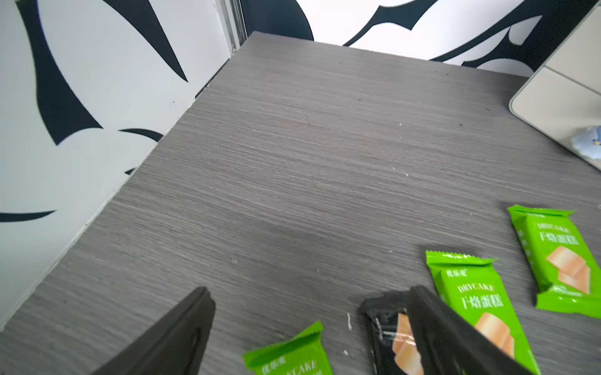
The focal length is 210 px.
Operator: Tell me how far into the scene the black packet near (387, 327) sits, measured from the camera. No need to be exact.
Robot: Close to 0.14 m.
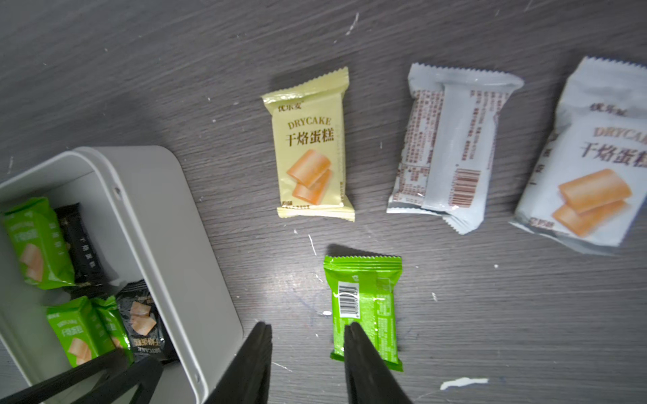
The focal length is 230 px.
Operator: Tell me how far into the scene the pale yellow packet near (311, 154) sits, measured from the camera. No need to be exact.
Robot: Close to 0.14 m.
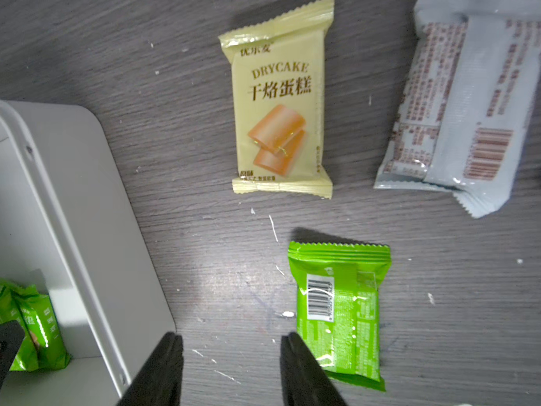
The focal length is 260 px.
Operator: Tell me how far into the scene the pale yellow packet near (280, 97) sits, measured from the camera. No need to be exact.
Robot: Close to 0.13 m.
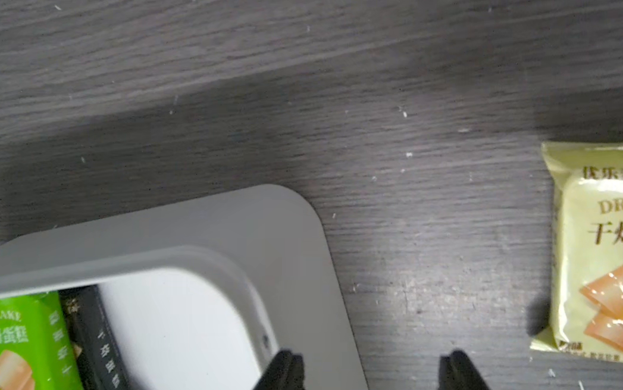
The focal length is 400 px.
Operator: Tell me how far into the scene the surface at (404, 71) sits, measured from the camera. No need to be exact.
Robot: Close to 0.14 m.
